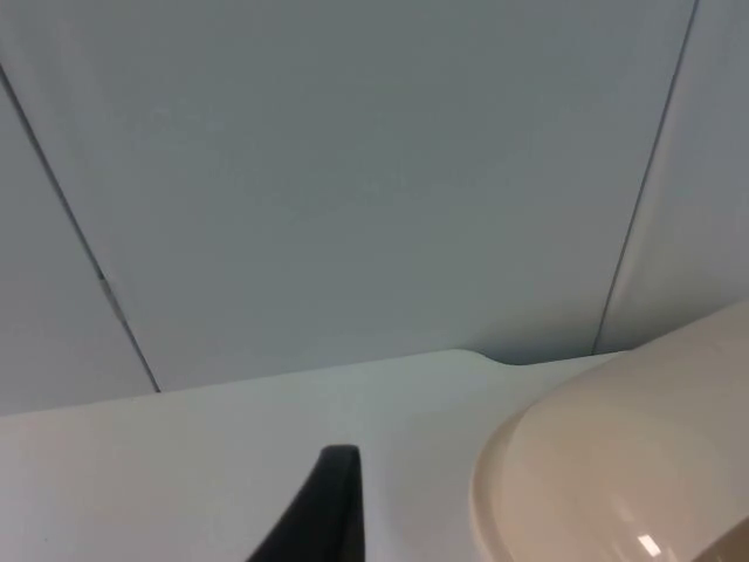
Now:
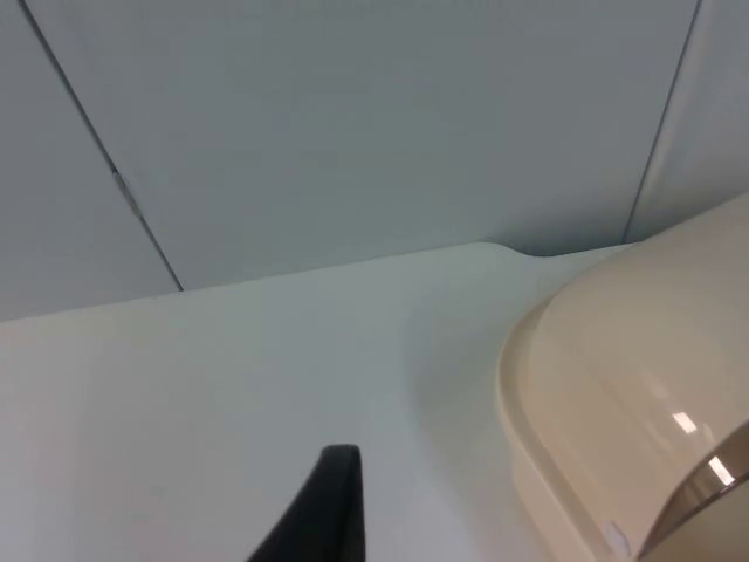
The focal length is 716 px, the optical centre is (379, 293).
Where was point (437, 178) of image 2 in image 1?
[414, 289]
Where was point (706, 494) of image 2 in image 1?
out of view
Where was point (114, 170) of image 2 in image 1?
[101, 276]
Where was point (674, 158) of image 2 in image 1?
[639, 276]
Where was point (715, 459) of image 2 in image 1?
out of view
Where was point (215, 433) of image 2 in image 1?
[185, 542]
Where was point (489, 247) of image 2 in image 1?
[464, 355]
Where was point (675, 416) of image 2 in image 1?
[641, 539]
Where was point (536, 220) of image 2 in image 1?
[509, 330]
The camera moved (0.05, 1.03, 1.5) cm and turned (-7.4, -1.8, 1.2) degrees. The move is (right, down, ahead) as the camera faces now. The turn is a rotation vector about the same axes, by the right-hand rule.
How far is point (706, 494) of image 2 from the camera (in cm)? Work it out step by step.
Match in image 1: out of view, so can't triangulate
Depth ≈ 28.7 cm
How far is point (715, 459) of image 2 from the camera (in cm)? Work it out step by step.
Match in image 1: out of view, so can't triangulate
Depth ≈ 27.5 cm
